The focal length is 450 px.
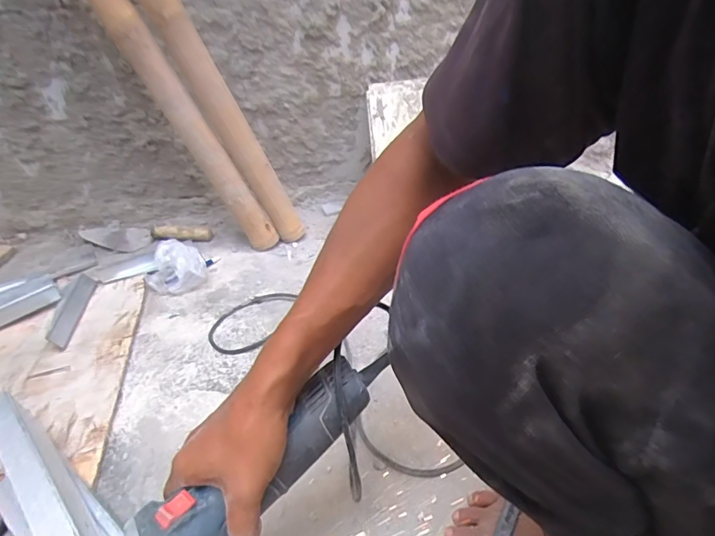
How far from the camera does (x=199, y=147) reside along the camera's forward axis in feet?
2.788

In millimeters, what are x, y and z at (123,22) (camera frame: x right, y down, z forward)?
(-383, -402, 740)

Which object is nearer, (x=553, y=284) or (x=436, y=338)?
(x=553, y=284)

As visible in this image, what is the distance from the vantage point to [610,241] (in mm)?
157

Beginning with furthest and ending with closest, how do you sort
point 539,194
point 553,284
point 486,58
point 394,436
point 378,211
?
point 394,436
point 378,211
point 486,58
point 539,194
point 553,284

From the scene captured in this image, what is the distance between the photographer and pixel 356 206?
0.364 metres

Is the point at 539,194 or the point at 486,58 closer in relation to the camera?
the point at 539,194

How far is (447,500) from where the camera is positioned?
20.18 inches

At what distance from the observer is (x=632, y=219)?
0.166 metres

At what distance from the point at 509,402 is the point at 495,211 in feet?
0.248

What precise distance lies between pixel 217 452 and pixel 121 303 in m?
0.620

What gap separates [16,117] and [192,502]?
1010 mm

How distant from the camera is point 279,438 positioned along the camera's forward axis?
34.3cm

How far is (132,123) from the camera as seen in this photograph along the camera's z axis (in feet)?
3.265

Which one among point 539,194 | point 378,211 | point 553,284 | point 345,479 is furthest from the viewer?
point 345,479

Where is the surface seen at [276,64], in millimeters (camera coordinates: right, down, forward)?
(-167, -423, 938)

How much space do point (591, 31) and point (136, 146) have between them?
1.019 meters

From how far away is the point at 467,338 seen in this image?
6.81 inches

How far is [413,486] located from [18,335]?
725 millimetres

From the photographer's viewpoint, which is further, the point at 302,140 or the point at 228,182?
the point at 302,140

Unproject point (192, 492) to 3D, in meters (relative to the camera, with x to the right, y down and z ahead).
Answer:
(-0.128, 0.175, 0.352)

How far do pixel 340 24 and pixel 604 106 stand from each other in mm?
801

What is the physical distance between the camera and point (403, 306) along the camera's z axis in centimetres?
20.1
